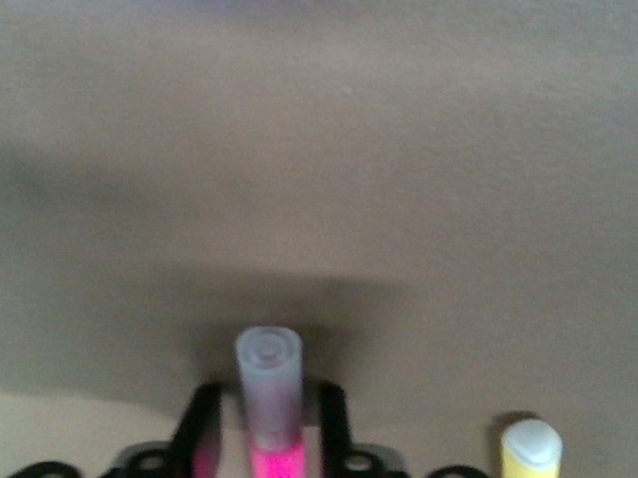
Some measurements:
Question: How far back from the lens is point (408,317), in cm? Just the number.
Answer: 13.7

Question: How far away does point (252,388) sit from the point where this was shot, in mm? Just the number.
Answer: 139

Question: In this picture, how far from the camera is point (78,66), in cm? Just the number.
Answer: 9.6

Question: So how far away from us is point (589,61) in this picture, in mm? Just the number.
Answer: 98

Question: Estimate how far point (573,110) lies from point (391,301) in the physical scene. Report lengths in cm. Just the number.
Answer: 5.7

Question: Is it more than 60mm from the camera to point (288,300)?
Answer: Yes.

